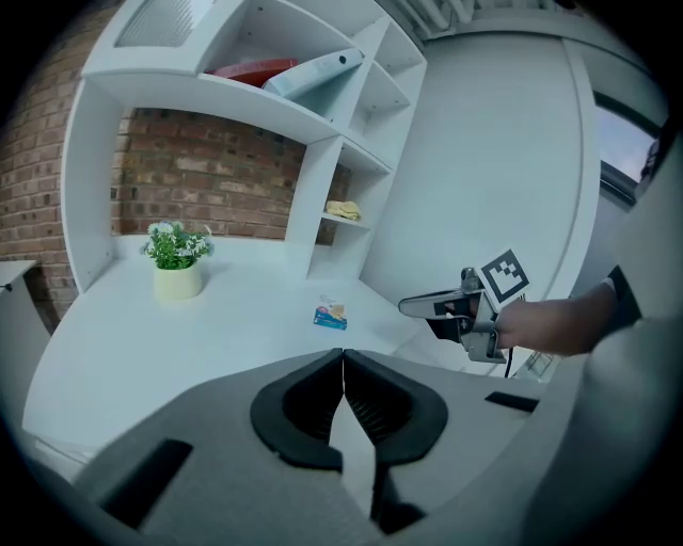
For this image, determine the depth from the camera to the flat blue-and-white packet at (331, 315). I'd say 434 mm.
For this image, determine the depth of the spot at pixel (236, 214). I'd say 589 mm.
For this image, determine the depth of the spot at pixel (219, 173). I'd say 472 mm.
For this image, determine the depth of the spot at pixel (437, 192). I'd say 757 mm.
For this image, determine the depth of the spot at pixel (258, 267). I'd say 579 mm.
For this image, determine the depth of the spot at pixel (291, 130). I'd say 439 mm.
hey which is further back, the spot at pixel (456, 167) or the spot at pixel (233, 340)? The spot at pixel (456, 167), I'd say.
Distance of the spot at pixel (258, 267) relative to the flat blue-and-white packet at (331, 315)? I'd say 352 mm.
